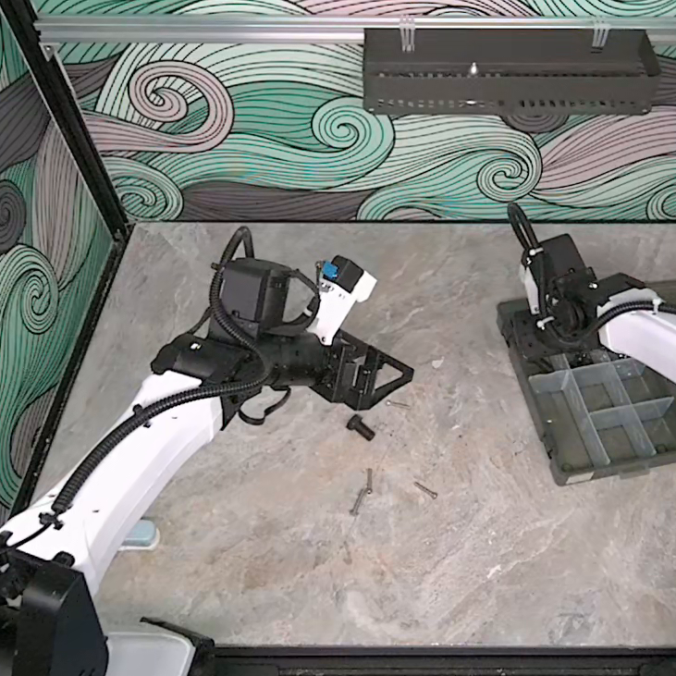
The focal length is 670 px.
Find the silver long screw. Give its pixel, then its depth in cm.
(370, 473), 93.2 cm
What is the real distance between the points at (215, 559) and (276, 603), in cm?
9.7
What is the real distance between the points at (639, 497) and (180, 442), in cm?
64.0
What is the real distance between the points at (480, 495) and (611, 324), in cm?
35.4
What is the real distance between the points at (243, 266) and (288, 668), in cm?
48.5
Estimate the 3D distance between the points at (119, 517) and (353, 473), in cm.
49.1
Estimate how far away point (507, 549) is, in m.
0.866
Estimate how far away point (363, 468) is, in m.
0.935
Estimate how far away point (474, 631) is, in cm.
80.3
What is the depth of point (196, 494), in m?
0.910
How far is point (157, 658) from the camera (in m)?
0.596
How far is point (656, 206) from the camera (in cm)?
125.9
